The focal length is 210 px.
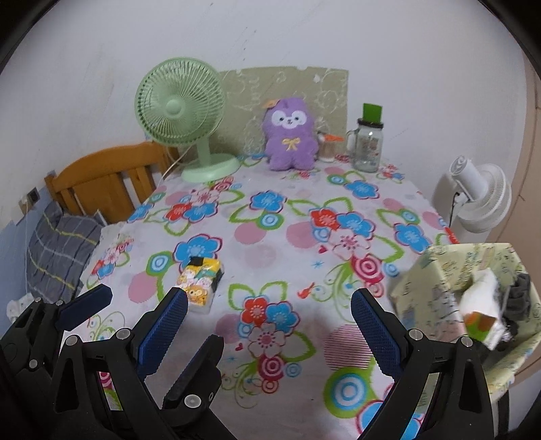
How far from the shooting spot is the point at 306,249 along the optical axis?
0.310 meters

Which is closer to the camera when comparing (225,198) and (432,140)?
(225,198)

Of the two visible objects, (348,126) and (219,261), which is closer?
(219,261)

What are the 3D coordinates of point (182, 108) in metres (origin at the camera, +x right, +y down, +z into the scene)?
(-0.180, -0.257, 0.352)

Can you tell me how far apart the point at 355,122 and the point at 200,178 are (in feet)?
1.638

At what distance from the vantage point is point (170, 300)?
9.5cm

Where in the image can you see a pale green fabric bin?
[473, 305]

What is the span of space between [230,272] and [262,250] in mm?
60

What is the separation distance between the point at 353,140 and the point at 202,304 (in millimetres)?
526

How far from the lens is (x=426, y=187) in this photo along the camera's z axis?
2.156 ft

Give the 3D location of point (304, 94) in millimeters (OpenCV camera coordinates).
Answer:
(104, -408, 514)

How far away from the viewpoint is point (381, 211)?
0.372 metres

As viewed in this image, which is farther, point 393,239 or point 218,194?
point 218,194

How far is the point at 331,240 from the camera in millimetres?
319

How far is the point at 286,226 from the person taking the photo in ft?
1.162

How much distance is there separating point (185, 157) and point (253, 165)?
0.276 meters

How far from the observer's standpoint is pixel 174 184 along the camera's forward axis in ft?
1.731

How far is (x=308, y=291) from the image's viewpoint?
25.3 centimetres
